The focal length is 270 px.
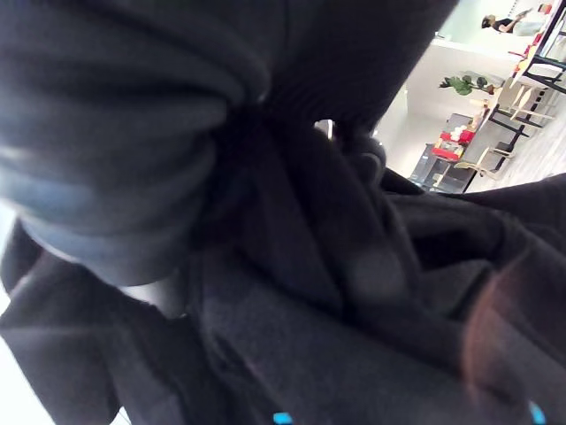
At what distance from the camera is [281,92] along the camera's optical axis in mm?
66

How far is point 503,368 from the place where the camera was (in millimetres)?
66

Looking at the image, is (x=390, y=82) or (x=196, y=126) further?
(x=390, y=82)

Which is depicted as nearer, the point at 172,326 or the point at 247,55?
the point at 247,55

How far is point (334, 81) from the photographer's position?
6.7 cm

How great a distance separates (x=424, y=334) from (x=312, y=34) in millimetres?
72

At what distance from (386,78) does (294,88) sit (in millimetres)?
24

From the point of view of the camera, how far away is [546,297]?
0.104 m

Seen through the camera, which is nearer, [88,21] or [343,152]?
[88,21]

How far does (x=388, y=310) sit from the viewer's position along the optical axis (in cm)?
6.5

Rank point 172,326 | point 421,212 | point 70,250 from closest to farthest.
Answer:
1. point 70,250
2. point 172,326
3. point 421,212

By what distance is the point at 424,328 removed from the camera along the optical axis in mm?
65

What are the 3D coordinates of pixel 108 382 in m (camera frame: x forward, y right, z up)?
(0.081, -0.051, -0.049)

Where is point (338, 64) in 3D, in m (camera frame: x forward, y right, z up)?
(0.063, 0.015, 0.037)

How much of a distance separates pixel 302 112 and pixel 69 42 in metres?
0.052

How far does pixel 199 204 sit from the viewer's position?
0.061 meters

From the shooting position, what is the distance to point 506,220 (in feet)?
0.374

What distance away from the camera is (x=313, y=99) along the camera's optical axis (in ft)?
0.230

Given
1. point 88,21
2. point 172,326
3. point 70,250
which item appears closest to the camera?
point 88,21

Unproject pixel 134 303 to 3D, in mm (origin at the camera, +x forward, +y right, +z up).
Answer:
(77, -41, -23)

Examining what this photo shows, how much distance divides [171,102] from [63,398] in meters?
0.092

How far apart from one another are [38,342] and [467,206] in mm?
157

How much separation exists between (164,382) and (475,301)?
3.67 inches
